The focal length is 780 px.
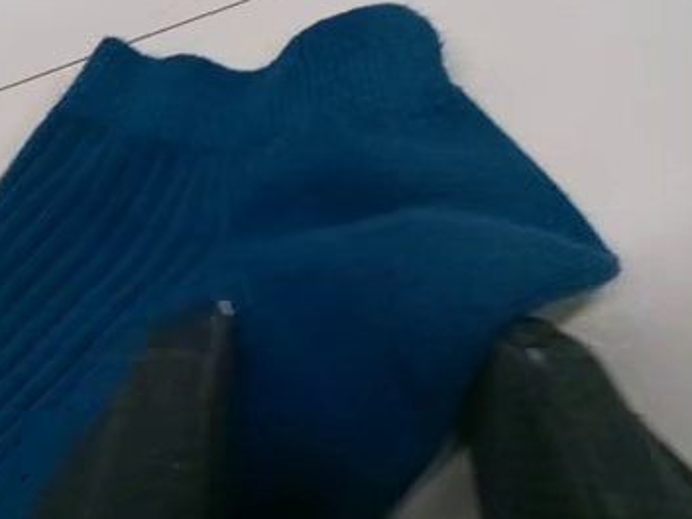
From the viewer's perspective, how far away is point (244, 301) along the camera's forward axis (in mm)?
97

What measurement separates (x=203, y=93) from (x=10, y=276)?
0.152ft

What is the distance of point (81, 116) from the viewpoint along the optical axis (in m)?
0.132

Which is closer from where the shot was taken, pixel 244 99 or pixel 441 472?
pixel 441 472

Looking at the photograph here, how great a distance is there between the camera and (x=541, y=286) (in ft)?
0.305

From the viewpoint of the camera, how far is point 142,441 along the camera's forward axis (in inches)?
2.52

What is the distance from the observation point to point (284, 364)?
0.293 ft

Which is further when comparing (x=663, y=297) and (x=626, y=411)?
(x=663, y=297)

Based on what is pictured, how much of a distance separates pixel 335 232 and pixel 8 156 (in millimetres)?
72

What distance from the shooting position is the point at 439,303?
0.088 meters

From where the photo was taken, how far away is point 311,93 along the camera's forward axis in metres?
0.129

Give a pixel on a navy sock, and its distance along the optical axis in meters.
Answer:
(236, 234), 0.112 meters

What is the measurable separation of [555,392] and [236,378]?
32 millimetres

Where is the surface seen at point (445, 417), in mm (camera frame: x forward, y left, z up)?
(87, -11, -18)

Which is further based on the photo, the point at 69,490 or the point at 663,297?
the point at 663,297

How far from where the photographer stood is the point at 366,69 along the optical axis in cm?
12.8

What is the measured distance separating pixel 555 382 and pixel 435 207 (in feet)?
0.118

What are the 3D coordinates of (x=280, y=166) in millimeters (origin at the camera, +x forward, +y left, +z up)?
(117, 10, 14)
